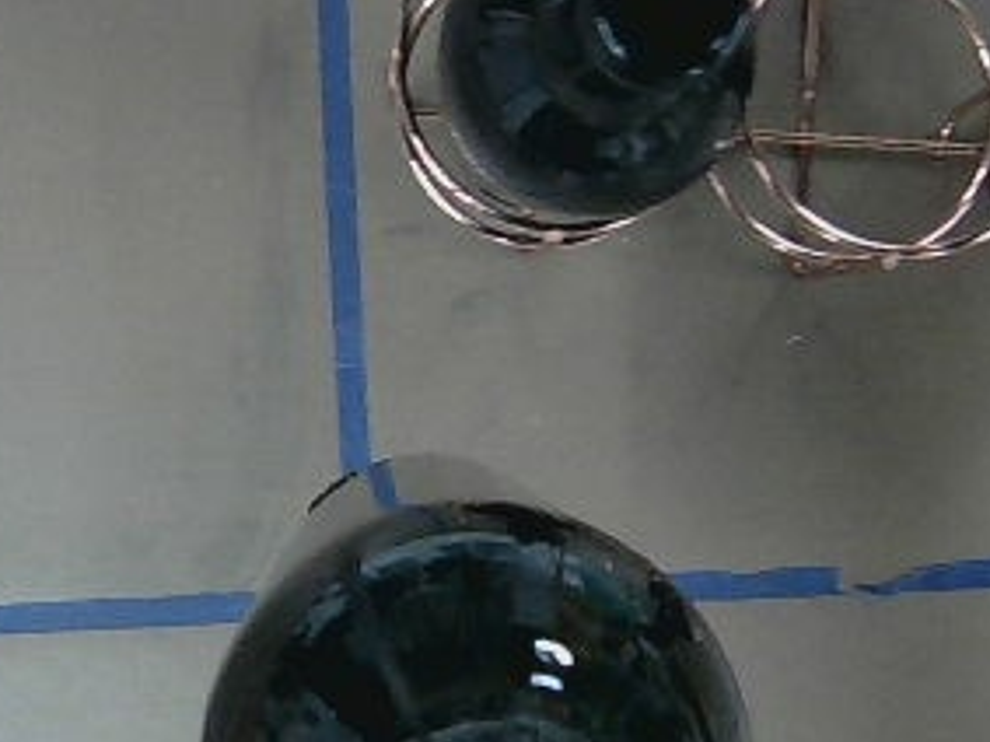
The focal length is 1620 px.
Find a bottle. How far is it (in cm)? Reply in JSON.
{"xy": [599, 19], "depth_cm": 26.8}
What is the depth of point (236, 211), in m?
0.518
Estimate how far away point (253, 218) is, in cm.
51.9
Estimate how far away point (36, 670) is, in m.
0.526
